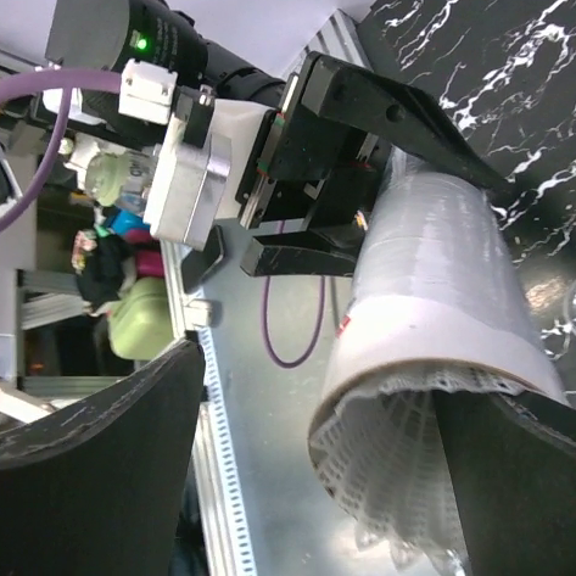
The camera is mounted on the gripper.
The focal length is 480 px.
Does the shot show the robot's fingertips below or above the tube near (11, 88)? below
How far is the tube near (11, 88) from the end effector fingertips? 14.6 centimetres
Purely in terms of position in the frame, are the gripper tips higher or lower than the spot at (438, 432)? higher
